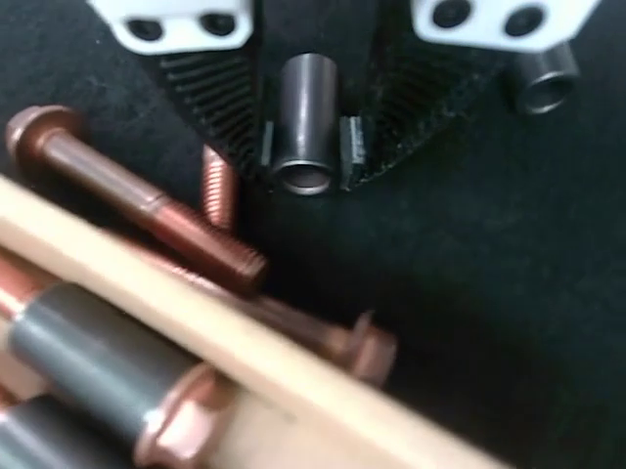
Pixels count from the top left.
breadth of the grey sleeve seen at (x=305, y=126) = 1.7 centimeters
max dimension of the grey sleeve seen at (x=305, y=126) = 3.8 centimeters
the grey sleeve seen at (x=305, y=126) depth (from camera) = 11.2 centimeters
